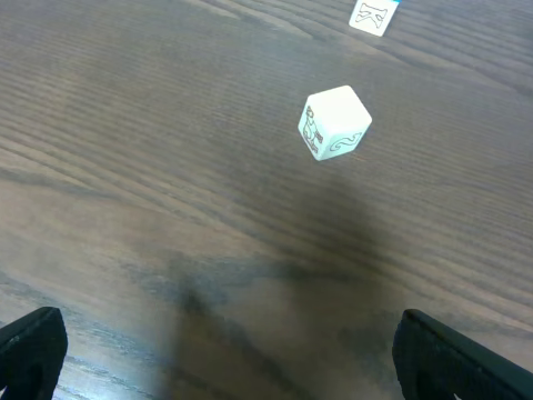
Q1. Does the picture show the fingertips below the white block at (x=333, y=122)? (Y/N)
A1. Y

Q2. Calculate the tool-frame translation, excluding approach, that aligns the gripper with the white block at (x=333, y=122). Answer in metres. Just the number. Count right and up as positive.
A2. 0.062, 0.021

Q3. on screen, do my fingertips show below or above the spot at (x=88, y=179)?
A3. below

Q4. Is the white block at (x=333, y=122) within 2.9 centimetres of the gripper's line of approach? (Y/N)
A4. N

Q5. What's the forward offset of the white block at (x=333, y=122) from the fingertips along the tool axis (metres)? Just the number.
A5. 0.135

